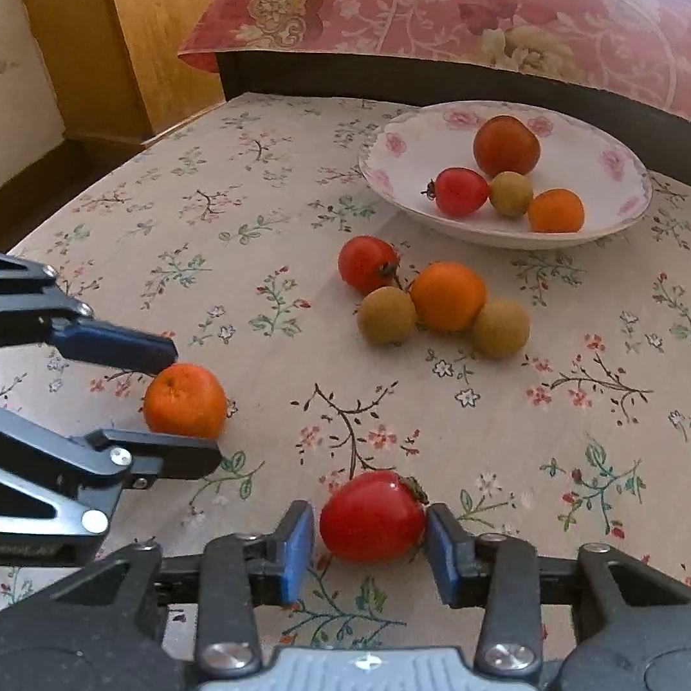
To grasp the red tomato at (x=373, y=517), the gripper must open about 32 millimetres.
